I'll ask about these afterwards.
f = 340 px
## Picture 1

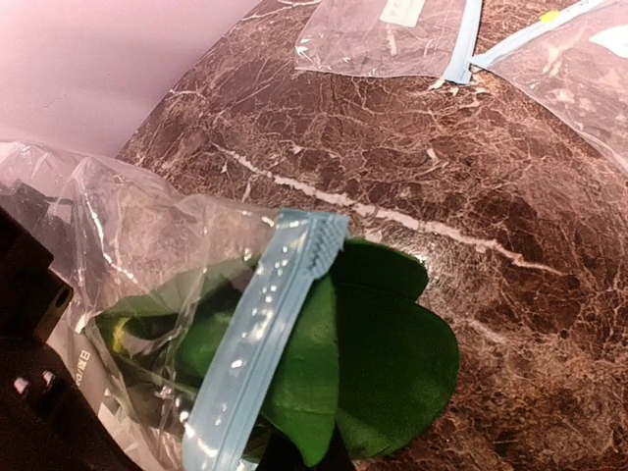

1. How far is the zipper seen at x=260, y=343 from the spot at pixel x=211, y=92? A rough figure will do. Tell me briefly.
Roughly 0.37 meters in a straight line.
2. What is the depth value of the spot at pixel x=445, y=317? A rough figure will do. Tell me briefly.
It's about 0.13 meters away.
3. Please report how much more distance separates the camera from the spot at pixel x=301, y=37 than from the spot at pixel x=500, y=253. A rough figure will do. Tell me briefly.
It's 0.18 meters farther away.
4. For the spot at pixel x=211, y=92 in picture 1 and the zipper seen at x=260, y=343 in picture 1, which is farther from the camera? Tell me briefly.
Probably the spot at pixel x=211, y=92 in picture 1.
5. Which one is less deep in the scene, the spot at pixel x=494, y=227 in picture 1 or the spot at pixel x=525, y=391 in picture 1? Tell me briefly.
The spot at pixel x=525, y=391 in picture 1 is the nearer one.
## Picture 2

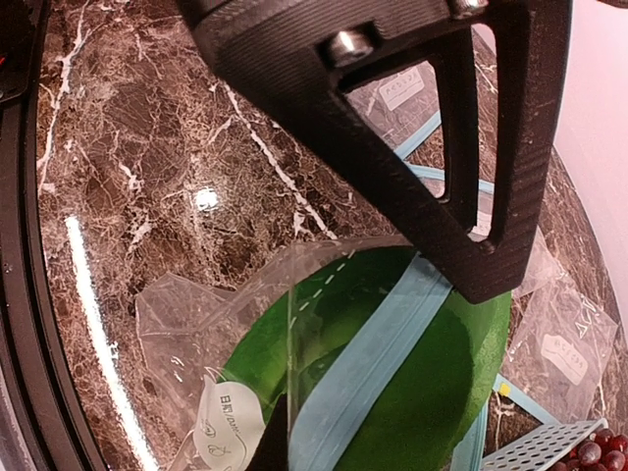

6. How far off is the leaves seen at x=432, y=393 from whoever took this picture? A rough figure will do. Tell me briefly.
Looks like 0.08 meters.
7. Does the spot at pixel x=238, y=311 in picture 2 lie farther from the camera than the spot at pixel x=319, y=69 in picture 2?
Yes.
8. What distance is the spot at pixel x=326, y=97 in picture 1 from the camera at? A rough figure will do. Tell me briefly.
Around 0.23 meters.
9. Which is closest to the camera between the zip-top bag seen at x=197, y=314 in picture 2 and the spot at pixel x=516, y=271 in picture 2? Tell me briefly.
The spot at pixel x=516, y=271 in picture 2 is nearer the lens.
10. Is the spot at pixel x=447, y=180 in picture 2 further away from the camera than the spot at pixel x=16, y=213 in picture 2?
No.
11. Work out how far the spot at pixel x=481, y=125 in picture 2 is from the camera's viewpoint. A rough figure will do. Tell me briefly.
It's about 0.40 meters away.
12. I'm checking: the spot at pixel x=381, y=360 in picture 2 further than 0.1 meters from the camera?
No.
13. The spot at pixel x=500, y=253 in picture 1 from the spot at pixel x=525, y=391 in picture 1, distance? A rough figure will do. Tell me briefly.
Roughly 0.06 meters in a straight line.
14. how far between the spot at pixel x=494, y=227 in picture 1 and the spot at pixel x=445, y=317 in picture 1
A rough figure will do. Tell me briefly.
~0.04 meters
